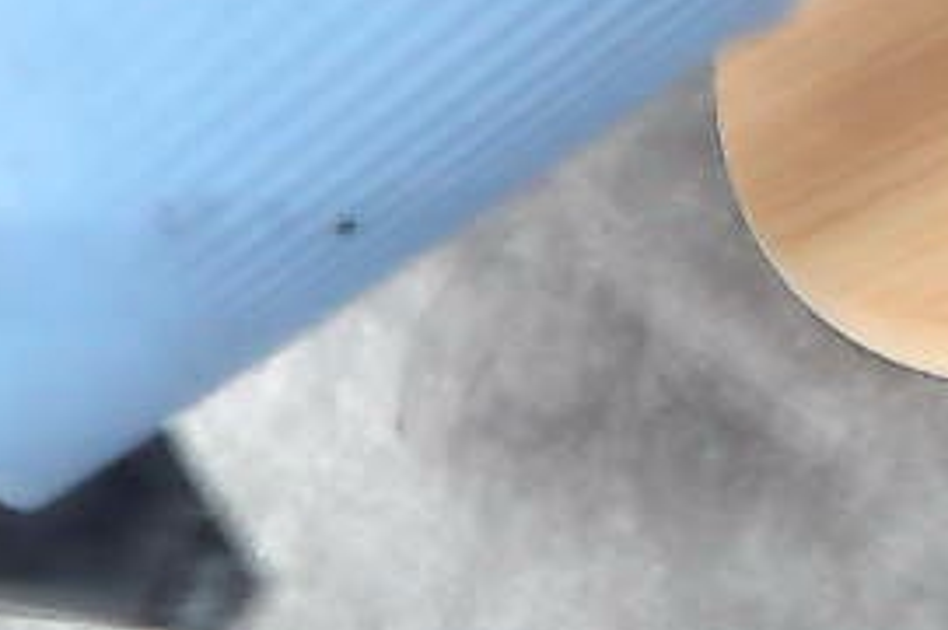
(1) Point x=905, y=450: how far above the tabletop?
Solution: Its height is 0mm.
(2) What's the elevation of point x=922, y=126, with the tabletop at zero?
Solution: It's 16mm up.
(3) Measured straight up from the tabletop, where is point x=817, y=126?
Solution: It's 16mm up.
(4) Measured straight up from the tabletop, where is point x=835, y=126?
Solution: Its height is 17mm.
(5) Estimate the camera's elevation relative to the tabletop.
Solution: The camera is at 211mm.
